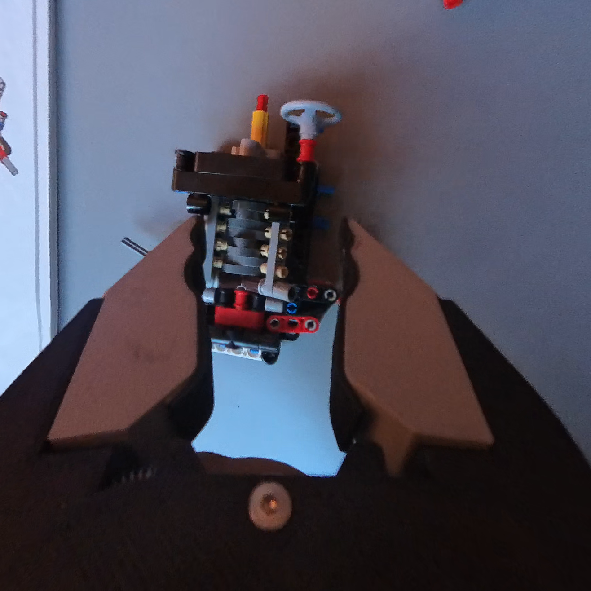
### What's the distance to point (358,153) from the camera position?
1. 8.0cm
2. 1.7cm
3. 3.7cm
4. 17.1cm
4

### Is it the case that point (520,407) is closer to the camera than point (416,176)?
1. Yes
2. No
1

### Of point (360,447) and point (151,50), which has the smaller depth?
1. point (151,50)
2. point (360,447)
2

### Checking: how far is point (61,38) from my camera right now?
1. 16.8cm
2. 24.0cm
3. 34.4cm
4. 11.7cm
1

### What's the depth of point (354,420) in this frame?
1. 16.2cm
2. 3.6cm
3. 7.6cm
3

